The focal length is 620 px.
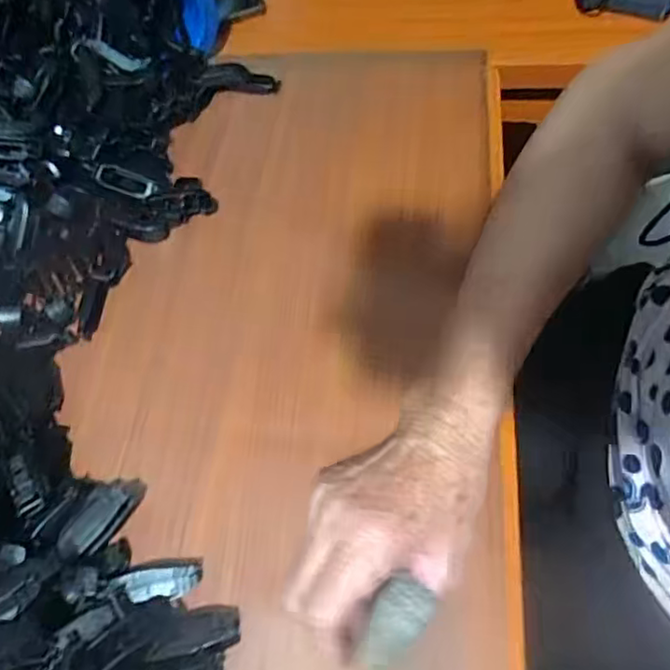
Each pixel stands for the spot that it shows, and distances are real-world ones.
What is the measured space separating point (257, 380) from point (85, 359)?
0.121m

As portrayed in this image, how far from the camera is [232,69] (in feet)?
1.764

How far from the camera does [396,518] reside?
29.4 cm

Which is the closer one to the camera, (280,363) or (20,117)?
(280,363)

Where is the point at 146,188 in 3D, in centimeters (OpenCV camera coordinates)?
(-14.9, -11.6, 47.0)

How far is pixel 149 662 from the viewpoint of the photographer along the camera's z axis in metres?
0.303

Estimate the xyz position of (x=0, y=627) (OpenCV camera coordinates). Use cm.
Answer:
(-15.3, 13.2, 27.9)

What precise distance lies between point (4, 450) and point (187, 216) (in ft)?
0.706

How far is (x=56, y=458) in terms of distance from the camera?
36.6 centimetres

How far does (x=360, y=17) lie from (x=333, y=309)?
33.8cm

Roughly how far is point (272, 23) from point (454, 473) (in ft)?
1.632

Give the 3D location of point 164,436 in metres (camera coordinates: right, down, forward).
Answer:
(-0.113, 0.065, 0.401)

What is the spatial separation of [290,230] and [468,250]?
0.132 metres

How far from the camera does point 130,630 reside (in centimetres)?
31.0

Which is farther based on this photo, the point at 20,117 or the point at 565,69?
the point at 565,69

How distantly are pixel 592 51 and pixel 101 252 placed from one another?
463mm

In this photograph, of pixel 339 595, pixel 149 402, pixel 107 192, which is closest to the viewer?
pixel 339 595

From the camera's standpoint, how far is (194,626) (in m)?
0.320

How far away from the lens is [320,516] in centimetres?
31.0

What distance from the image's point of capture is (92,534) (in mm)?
329

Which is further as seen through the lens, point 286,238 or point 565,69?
point 565,69

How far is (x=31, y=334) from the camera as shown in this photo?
0.426 m

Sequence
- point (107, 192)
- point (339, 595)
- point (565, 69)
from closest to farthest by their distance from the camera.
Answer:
1. point (339, 595)
2. point (107, 192)
3. point (565, 69)
